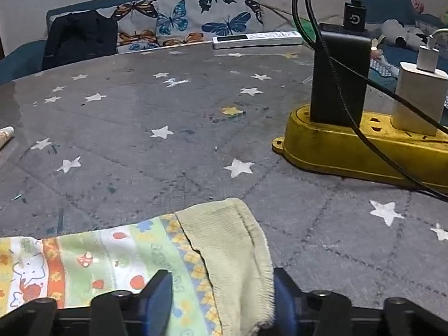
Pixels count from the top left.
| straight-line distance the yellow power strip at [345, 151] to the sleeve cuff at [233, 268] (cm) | 11.5 |
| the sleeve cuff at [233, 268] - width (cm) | 3.0 |
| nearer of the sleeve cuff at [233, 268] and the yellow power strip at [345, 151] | sleeve cuff |
